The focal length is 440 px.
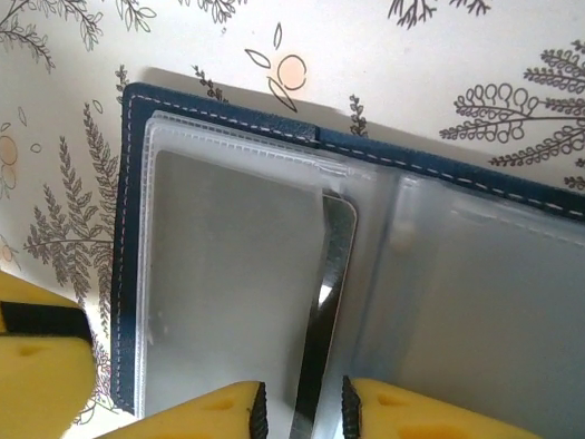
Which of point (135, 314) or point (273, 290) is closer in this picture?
point (273, 290)

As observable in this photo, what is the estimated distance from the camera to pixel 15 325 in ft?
0.383

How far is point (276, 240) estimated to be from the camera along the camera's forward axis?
0.100m

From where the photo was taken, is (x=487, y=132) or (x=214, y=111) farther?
(x=214, y=111)

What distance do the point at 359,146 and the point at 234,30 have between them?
0.041 meters

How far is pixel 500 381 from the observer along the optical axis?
0.080 meters

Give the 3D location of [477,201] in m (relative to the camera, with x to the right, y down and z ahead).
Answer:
(0.033, -0.003, 0.077)

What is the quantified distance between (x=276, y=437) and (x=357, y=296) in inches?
1.90

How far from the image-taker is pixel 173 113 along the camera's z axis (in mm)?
110

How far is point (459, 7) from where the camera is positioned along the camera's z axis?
7.6 cm

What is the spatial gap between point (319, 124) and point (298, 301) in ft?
0.132

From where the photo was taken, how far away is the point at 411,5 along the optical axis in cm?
8.0

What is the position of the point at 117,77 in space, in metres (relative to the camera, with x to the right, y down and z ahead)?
(-0.049, -0.040, 0.124)

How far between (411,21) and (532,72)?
23 millimetres

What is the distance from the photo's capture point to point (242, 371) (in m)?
0.114

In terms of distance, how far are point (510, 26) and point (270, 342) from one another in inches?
3.26

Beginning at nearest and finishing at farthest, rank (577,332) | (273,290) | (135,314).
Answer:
1. (577,332)
2. (273,290)
3. (135,314)

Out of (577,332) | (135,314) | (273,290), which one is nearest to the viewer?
(577,332)

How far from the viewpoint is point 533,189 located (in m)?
0.073

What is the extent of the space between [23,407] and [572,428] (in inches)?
4.18

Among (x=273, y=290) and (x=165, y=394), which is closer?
(x=273, y=290)

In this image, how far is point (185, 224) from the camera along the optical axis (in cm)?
11.5

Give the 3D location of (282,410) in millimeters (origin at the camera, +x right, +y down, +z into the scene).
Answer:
(-3, 49, 109)
